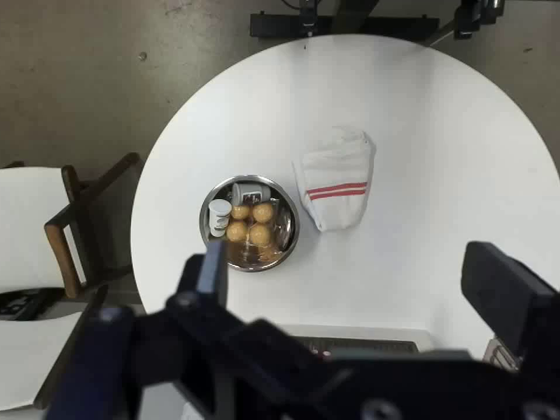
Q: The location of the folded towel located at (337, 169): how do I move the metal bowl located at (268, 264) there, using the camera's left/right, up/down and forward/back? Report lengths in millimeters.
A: 143 right, 200 up, 10 back
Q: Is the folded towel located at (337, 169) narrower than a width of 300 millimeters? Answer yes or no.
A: Yes
